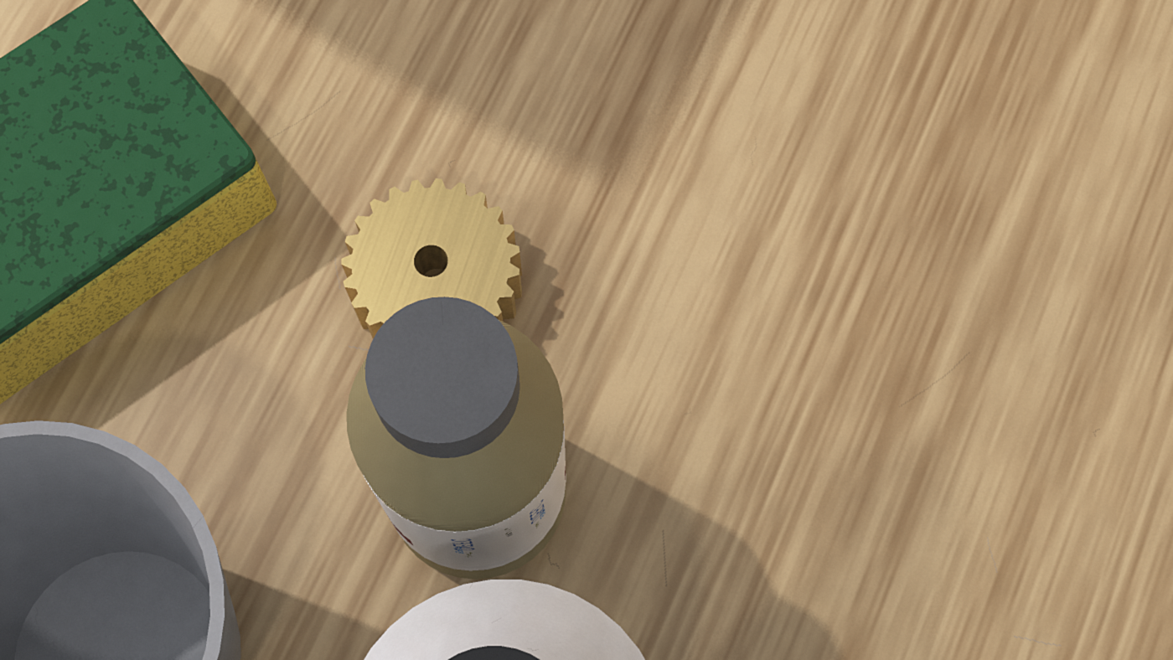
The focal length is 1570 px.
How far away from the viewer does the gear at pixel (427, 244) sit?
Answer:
around 42.2 cm
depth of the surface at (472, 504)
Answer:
around 33.3 cm
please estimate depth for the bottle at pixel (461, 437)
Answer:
around 30.5 cm
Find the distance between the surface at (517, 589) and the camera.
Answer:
around 31.7 cm
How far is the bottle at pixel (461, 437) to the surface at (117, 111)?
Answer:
around 16.6 cm
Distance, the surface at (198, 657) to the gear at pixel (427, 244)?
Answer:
around 12.2 cm
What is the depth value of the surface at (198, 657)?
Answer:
around 40.4 cm
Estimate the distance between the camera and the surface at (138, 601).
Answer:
around 40.8 cm
